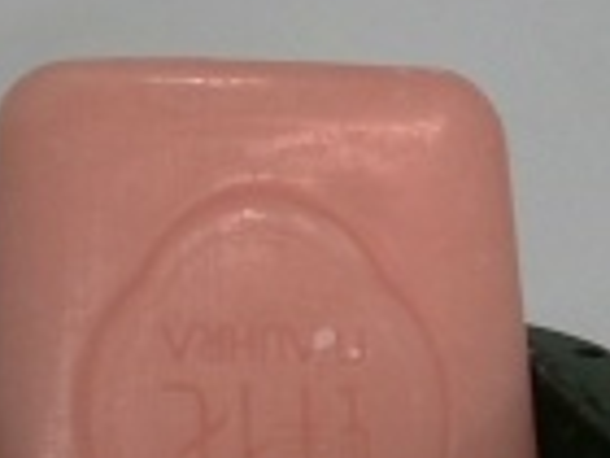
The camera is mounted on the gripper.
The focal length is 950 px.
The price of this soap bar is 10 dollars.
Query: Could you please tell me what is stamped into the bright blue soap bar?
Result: The soap is pink, with stamped lettering.
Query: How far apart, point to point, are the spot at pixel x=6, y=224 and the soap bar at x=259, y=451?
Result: 3.0 cm
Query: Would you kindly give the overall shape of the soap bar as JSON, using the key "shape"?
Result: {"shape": "rectangular with rounded corners"}
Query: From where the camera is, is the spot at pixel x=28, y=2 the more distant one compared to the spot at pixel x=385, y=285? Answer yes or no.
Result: yes
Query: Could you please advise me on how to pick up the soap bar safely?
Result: Grip it gently but firmly by opposite sides, as soap can be slippery, especially when wet.
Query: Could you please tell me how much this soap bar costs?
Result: The soap bar costs 10 dollars.
